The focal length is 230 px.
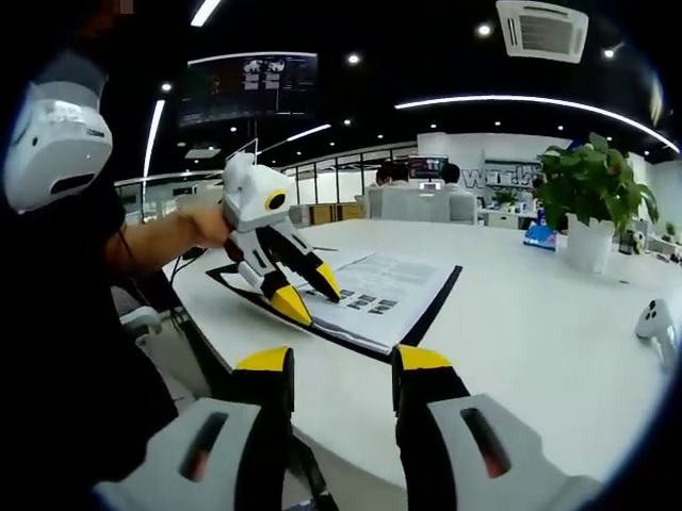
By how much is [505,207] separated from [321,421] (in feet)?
10.903

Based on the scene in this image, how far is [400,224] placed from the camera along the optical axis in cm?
114.6

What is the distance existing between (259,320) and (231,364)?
88mm

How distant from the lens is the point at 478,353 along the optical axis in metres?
0.168

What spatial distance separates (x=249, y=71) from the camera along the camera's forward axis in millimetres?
658

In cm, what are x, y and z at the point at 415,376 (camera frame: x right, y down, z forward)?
(3.0, 5.1, 7.8)

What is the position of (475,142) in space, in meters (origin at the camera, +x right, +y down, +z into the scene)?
(3.072, -2.541, 4.029)

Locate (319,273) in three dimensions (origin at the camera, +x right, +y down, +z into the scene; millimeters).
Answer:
(-28, 25, 271)

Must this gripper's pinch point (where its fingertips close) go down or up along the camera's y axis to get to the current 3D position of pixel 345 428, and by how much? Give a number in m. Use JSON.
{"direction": "down", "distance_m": 0.061}

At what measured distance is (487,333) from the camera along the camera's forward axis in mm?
195

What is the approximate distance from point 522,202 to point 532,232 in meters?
2.660

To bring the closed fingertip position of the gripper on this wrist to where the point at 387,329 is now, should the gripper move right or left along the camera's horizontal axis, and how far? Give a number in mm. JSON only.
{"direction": "right", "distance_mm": 34}

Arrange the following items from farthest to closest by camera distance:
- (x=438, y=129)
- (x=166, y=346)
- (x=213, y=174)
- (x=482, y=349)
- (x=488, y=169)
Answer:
(x=213, y=174) > (x=438, y=129) > (x=488, y=169) > (x=166, y=346) > (x=482, y=349)

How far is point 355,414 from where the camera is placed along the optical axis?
0.126 m

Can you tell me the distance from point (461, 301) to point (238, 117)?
97.2 cm

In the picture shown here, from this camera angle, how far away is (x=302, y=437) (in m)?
0.107

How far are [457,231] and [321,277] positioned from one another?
80.1 centimetres

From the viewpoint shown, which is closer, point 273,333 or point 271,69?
point 273,333

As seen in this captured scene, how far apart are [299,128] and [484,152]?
168.19 inches

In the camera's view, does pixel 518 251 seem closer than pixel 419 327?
No

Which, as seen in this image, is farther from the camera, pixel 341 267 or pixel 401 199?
pixel 401 199

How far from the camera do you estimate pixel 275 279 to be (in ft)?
0.756

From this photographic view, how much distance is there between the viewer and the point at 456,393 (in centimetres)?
6.1

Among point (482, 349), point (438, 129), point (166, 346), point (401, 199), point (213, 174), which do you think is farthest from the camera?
point (213, 174)

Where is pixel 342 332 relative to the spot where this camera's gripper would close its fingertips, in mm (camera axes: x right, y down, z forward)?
(-11, 27, 91)

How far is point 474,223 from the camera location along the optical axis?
2.025 m

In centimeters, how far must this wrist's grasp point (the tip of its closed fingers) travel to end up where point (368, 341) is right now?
8.0
